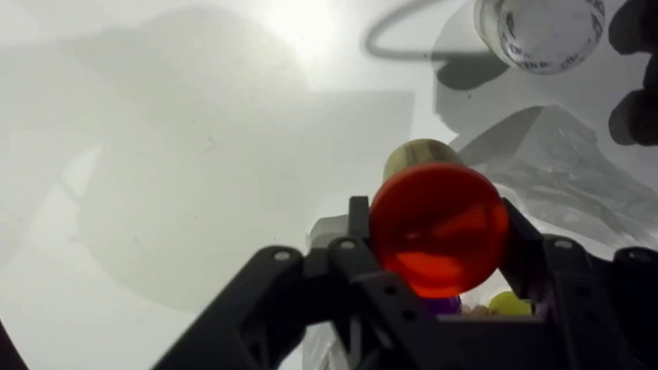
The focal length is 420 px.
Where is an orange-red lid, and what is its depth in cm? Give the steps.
Position in the image: (436, 216)
Edge pixels: (438, 162), (438, 296)
Size in the image = 296 - 162 = 134 px
True size: about 4.8 cm
Distance = focal length * true size / size in the image = 420 * 4.8 / 134 = 15.0 cm
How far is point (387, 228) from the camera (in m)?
0.148
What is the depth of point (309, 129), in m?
0.300
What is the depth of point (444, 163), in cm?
14.6
